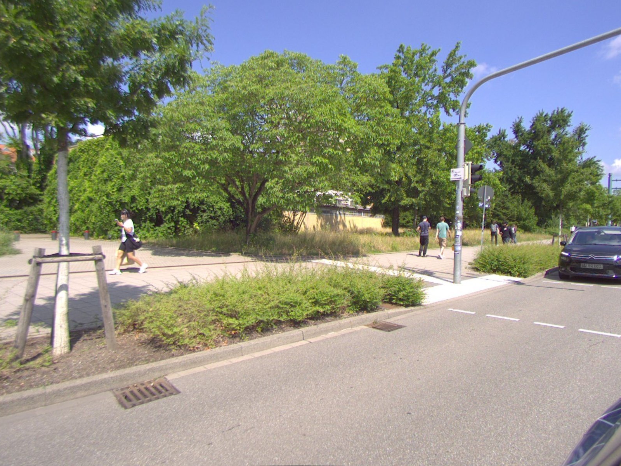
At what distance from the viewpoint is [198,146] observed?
12832 millimetres

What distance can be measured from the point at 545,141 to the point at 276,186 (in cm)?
5532

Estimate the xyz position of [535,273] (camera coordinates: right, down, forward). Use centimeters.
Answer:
(734, 126, 1279)

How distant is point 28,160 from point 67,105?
33143mm

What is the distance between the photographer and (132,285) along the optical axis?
817 centimetres

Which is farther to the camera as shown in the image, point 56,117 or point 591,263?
point 591,263

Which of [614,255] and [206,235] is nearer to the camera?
[614,255]

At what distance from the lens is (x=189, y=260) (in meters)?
12.6

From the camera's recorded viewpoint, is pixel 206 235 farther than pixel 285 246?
Yes

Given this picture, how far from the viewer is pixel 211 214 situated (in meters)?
22.6

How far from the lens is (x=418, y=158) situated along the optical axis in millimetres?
26235

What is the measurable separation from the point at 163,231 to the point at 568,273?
1870cm

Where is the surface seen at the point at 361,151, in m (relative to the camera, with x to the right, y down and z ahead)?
(1.69, -2.63, 12.91)

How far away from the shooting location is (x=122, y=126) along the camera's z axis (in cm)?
425

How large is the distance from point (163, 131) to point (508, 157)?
6267cm

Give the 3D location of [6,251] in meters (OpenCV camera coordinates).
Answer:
(-10.14, 0.60, 12.58)

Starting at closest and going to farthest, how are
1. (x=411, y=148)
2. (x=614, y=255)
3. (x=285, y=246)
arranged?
1. (x=614, y=255)
2. (x=285, y=246)
3. (x=411, y=148)

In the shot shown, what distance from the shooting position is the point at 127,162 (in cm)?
1534

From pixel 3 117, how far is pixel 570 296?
10.6 metres

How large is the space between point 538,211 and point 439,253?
5200 centimetres

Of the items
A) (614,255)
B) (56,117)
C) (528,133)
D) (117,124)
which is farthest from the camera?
(528,133)

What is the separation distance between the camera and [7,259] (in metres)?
11.3

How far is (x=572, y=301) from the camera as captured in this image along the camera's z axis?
326 inches
